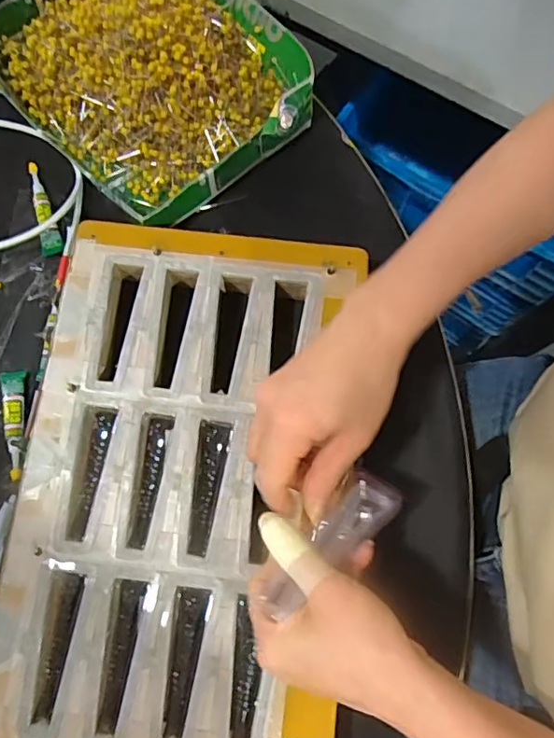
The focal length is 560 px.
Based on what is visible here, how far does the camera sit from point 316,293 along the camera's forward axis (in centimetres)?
42.2

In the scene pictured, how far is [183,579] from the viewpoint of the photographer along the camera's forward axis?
0.369 m

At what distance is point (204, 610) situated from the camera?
0.366 metres

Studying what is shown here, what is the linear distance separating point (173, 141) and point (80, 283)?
148 millimetres

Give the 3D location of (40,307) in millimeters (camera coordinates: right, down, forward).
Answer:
(-191, -50, 449)

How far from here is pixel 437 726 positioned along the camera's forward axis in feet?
0.874

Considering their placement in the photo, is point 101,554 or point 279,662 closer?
point 279,662

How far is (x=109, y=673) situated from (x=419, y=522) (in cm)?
23.4

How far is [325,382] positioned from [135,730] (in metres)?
0.243

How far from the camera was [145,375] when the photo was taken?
403mm

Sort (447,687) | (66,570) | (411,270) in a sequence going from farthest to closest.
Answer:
(66,570)
(411,270)
(447,687)

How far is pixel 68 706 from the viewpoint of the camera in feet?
1.146

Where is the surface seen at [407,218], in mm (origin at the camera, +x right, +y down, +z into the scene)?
(174, -201, 759)

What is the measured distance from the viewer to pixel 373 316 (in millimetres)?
324

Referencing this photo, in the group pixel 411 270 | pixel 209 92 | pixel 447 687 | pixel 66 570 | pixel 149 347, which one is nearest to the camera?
pixel 447 687

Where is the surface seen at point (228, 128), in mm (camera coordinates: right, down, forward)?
(-41, -203, 473)

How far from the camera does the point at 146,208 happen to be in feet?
1.537

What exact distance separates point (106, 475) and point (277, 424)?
0.153 meters

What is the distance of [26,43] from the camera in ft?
1.572

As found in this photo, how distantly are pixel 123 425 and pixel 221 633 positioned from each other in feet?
0.500

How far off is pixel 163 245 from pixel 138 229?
0.024 metres

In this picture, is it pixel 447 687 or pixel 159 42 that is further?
pixel 159 42
